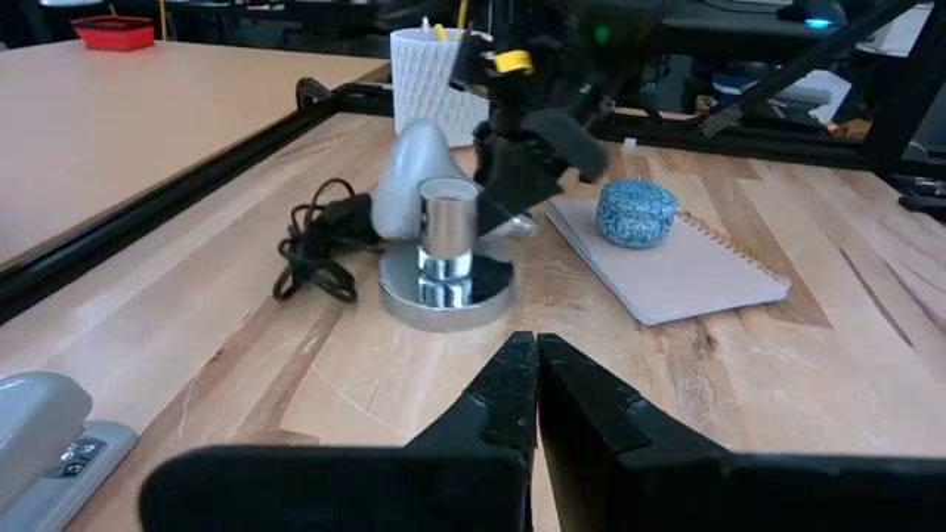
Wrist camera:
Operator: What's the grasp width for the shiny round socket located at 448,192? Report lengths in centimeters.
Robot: 3.6 centimeters.
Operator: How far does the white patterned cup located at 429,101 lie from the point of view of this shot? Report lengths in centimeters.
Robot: 55.1 centimeters.
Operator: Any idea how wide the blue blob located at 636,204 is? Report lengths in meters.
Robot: 0.059 meters.
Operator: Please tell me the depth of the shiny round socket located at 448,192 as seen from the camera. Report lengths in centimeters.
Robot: 31.2 centimeters.
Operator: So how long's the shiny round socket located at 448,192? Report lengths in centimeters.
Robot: 6.9 centimeters.
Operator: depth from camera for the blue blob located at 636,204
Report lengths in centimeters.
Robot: 37.3 centimeters.
